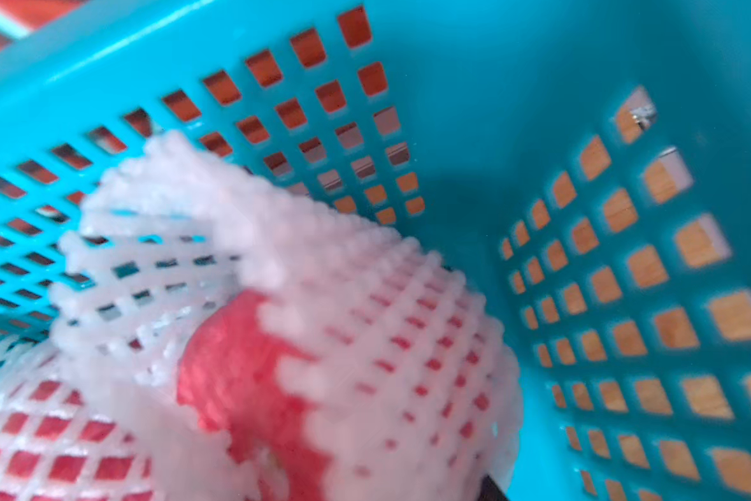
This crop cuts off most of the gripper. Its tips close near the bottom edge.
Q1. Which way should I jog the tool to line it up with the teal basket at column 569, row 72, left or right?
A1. Right.

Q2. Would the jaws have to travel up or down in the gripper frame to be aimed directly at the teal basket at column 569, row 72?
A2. Up.

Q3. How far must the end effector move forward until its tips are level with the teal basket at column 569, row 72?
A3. 3.7 centimeters.

